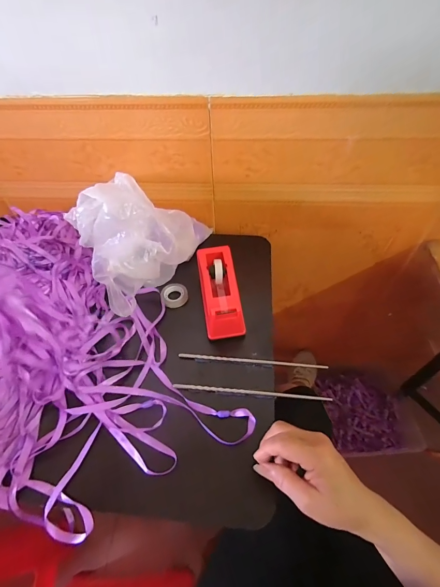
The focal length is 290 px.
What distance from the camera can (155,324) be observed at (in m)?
0.494

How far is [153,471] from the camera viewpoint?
360mm

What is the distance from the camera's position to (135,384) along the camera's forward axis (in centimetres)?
43.0

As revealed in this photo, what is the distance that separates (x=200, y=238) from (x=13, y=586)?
1282mm

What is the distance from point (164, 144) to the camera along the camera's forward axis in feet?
1.732

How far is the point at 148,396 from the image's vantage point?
41.8 cm

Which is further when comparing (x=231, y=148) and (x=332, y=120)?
(x=231, y=148)

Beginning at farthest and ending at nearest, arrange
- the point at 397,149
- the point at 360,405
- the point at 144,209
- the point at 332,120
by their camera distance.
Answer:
1. the point at 360,405
2. the point at 397,149
3. the point at 332,120
4. the point at 144,209

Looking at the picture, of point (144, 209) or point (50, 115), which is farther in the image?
point (50, 115)

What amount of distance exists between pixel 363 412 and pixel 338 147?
0.888 metres

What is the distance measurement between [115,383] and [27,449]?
128 mm

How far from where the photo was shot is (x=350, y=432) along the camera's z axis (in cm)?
99.2

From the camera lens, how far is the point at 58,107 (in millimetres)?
487

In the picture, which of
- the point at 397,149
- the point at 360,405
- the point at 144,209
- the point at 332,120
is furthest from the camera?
the point at 360,405

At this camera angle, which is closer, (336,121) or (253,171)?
(336,121)

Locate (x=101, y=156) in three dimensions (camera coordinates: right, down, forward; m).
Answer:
(-0.221, -0.257, 0.550)

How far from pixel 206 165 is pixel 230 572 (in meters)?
0.650

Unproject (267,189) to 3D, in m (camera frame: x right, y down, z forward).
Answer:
(0.095, -0.209, 0.592)

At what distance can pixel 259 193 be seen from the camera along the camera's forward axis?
59.8cm

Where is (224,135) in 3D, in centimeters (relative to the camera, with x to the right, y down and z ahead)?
(0.8, -27.0, 50.4)

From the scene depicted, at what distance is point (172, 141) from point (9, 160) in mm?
329

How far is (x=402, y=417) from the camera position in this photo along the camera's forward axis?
39.59 inches

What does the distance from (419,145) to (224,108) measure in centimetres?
33.9
